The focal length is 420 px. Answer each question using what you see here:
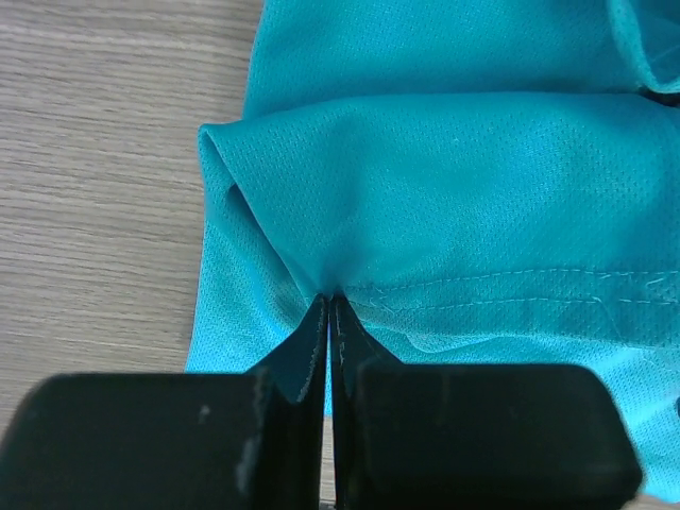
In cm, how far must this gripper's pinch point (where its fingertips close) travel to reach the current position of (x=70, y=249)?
9.8

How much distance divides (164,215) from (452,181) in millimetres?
96

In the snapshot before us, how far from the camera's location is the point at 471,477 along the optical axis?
0.029m

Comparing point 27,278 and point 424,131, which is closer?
point 424,131

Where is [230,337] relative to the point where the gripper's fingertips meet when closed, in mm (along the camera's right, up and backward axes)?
(-39, -12, -10)

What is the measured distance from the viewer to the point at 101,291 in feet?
0.531

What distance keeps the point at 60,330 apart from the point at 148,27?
5.13 inches

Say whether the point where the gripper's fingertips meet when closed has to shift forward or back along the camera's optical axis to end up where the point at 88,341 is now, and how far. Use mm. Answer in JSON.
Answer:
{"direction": "forward", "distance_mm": 27}

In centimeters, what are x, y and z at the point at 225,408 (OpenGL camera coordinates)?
(-0.9, -1.2, -3.2)

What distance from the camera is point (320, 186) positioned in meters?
0.120

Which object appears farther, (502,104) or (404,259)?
(404,259)

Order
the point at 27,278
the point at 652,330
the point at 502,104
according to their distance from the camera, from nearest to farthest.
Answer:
1. the point at 502,104
2. the point at 652,330
3. the point at 27,278

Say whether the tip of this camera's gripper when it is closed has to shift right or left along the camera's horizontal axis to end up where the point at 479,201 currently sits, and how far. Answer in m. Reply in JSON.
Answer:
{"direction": "right", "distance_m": 0.044}

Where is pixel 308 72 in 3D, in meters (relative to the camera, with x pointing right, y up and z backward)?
(-0.009, 0.051, -0.114)

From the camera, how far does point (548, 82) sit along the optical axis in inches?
4.53

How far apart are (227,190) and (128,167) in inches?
1.48

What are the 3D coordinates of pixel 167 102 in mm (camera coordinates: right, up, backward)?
(-51, 46, -123)

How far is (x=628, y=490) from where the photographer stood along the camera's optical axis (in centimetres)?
2.9

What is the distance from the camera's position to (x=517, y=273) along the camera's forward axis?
5.26 inches

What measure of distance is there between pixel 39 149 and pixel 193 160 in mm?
50

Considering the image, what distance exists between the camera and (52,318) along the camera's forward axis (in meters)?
0.170

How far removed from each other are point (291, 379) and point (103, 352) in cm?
13.6

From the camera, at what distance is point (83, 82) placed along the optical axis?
12.1 cm

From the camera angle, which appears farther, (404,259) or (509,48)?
(404,259)

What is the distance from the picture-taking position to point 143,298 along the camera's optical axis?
16.2 centimetres

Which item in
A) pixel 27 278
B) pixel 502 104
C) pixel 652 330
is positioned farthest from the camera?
pixel 27 278

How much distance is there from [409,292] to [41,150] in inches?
5.02
